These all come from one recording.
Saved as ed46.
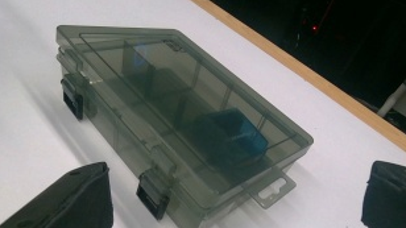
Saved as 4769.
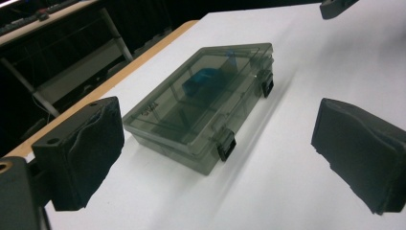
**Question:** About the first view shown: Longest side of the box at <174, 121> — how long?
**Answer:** 21.7cm.

